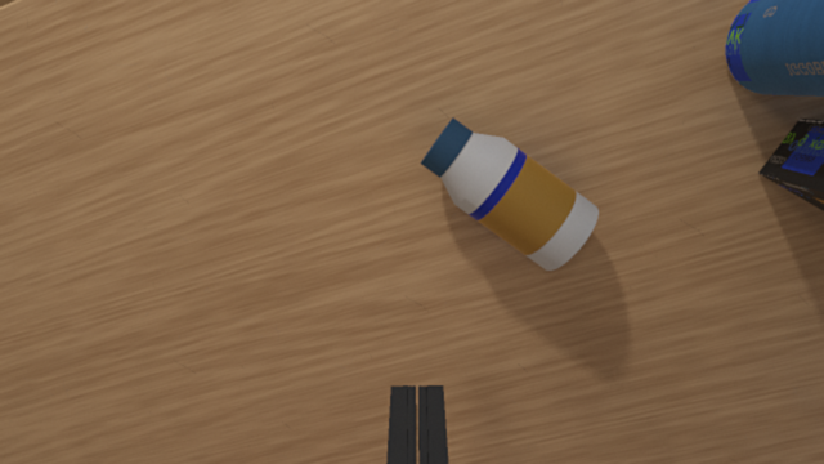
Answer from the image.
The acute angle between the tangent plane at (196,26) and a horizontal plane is 0°.
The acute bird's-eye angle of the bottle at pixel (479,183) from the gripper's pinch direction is 36°.
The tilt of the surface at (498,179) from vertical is 77°.
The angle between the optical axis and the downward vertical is 17°.
